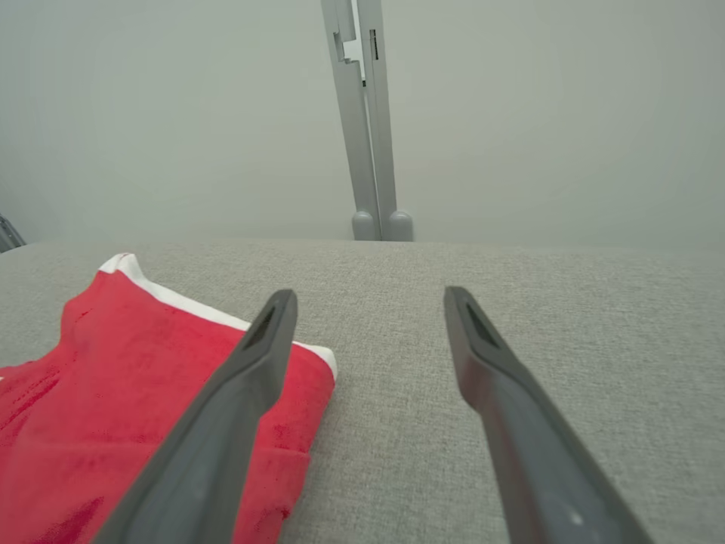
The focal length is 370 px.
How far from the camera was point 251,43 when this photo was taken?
522mm

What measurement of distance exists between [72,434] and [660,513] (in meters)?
0.218

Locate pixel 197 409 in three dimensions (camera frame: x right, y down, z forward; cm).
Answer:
(-3.1, 2.6, 6.8)

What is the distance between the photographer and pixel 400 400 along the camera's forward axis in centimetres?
18.9

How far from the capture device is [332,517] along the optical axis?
149mm

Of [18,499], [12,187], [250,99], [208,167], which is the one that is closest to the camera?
[18,499]

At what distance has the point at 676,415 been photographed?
16.6 cm

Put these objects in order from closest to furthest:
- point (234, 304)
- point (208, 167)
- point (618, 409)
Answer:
point (618, 409) → point (234, 304) → point (208, 167)

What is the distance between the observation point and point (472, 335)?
88 mm

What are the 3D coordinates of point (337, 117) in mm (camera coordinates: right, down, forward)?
(-36, -230, 555)

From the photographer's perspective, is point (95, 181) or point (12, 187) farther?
point (12, 187)

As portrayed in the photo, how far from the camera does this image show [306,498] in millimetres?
156

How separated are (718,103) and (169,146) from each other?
80.4cm

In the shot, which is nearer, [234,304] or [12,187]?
[234,304]

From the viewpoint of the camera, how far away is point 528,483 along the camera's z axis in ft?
0.198

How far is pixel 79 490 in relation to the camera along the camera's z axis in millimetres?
112

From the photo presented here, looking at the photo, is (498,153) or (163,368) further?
(498,153)

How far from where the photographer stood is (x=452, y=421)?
0.176 m

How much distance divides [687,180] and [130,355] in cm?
63.3

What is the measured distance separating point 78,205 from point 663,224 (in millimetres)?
1122

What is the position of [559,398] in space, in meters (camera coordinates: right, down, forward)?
(0.095, 0.061, 0.179)

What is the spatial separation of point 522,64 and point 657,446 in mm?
446

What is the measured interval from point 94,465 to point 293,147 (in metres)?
0.554
